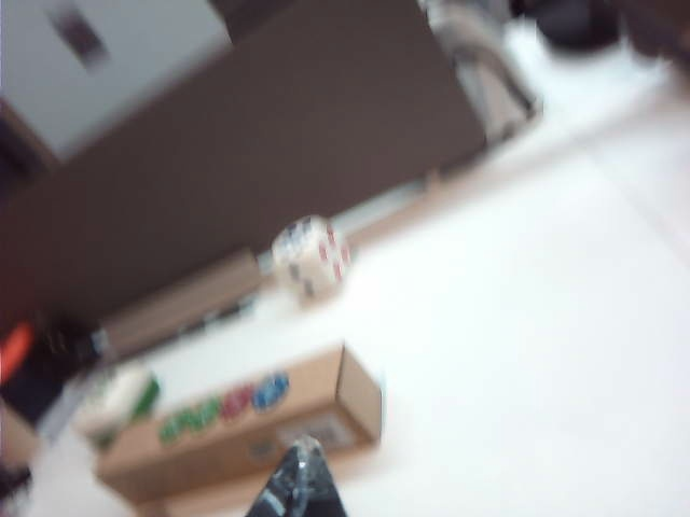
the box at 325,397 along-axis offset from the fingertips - 21.5 centimetres
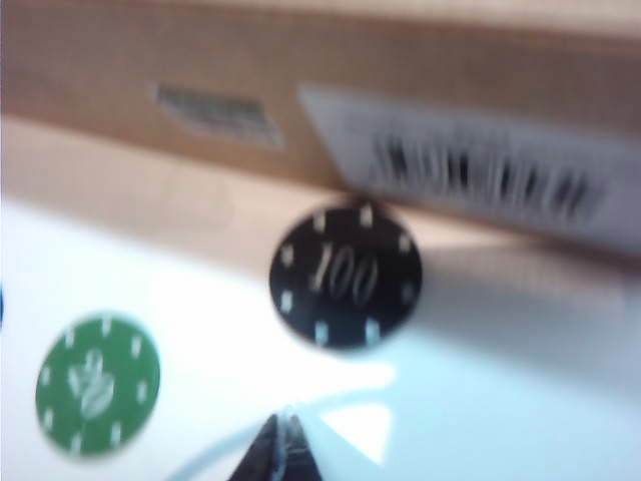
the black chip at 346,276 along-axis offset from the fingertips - 2.9 centimetres
